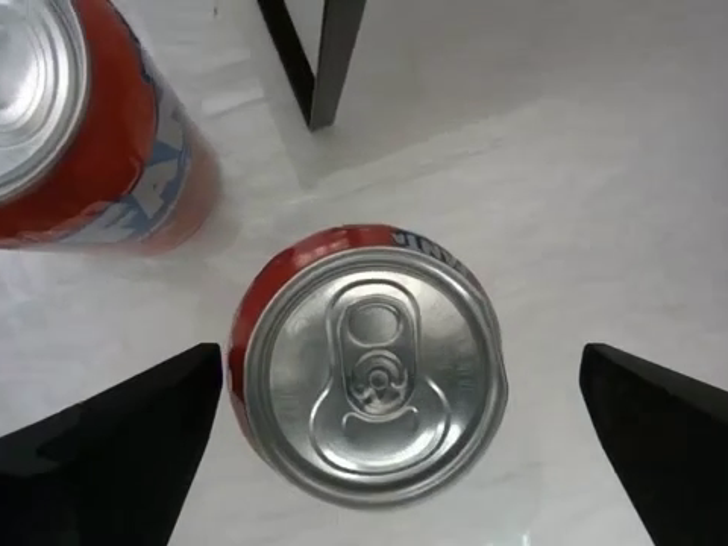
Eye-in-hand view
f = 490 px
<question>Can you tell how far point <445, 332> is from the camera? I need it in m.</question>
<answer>0.107 m</answer>
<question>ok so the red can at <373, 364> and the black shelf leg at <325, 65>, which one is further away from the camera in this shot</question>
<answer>the black shelf leg</answer>
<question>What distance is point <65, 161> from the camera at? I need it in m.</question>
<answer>0.094 m</answer>
